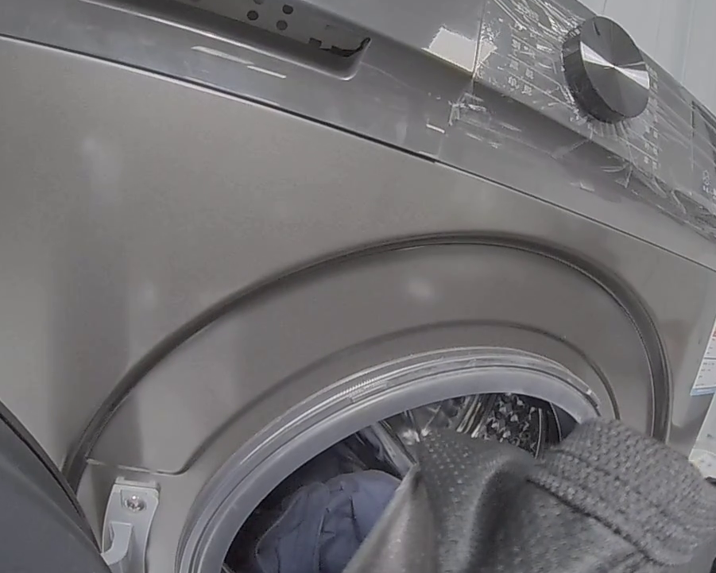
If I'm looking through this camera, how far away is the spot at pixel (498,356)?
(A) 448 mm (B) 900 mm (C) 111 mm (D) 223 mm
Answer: D
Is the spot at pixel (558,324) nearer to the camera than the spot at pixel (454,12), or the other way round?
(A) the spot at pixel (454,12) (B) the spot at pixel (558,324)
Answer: A
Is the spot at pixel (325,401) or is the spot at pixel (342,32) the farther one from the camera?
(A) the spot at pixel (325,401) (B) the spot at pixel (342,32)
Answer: A
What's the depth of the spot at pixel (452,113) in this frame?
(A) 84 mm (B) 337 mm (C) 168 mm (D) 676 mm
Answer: C
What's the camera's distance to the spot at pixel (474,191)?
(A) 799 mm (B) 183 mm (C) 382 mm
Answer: B
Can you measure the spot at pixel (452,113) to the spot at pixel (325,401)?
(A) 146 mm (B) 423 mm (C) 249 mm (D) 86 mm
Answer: A
